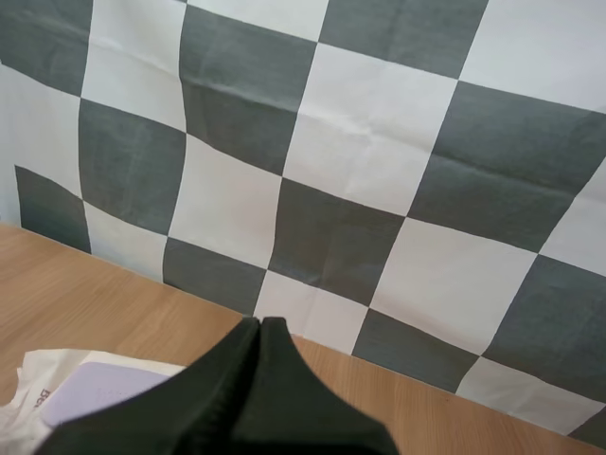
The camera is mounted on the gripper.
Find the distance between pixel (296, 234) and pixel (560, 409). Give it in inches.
16.6 in
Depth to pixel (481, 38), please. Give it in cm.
35.8 cm
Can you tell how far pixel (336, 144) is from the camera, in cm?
42.1 cm
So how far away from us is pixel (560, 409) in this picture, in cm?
48.6 cm
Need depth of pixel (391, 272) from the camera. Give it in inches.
18.8 in
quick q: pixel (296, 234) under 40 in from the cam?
yes
